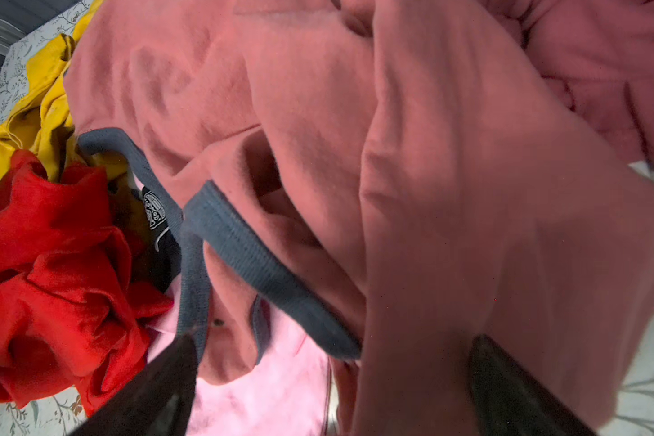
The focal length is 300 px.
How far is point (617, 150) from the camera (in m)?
0.15
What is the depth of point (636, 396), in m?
0.13
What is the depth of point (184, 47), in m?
0.18
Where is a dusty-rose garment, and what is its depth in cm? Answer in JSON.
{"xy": [363, 148], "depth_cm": 10.4}
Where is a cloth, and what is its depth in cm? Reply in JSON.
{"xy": [33, 304], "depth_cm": 16.4}
